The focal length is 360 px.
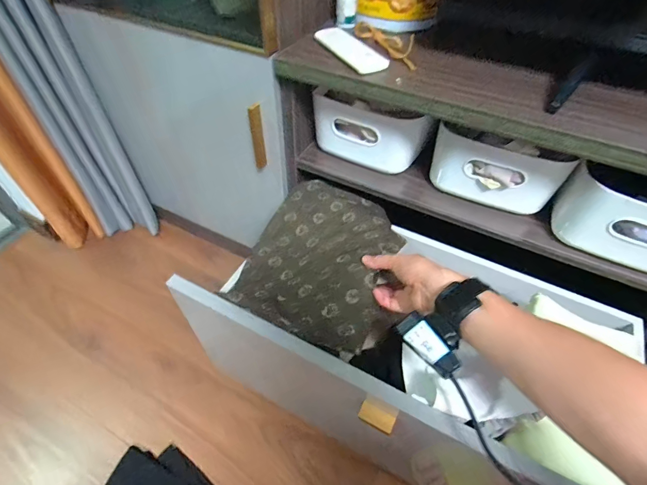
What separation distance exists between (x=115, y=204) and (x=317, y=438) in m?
0.811

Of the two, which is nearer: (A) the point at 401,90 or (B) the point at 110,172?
(A) the point at 401,90

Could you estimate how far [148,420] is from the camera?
72.4 centimetres

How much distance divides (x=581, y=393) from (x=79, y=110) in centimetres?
101.1

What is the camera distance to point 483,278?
0.614m

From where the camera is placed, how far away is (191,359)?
2.638 ft

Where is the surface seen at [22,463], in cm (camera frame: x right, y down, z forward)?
(-57.3, 42.2, 67.9)

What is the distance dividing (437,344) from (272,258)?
306 mm

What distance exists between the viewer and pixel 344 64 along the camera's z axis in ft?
1.612

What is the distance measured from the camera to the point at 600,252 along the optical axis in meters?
0.503

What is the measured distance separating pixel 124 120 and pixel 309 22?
546 mm

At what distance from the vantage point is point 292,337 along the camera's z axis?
17.13 inches

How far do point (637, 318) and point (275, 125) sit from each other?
64.5 centimetres

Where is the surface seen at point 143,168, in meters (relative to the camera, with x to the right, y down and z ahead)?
(-0.483, -0.197, 0.954)

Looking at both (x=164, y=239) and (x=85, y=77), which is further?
(x=164, y=239)

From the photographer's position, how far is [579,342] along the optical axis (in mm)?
278

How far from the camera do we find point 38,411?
73.7cm

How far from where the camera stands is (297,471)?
670 mm

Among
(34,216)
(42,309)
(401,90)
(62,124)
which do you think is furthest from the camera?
(34,216)

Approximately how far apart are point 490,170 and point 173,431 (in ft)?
2.463

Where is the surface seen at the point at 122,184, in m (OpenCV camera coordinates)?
(-0.525, -0.150, 0.928)

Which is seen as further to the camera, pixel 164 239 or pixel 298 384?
pixel 164 239

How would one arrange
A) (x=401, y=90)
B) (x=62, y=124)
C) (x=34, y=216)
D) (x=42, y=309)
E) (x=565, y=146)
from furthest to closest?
1. (x=34, y=216)
2. (x=42, y=309)
3. (x=62, y=124)
4. (x=401, y=90)
5. (x=565, y=146)
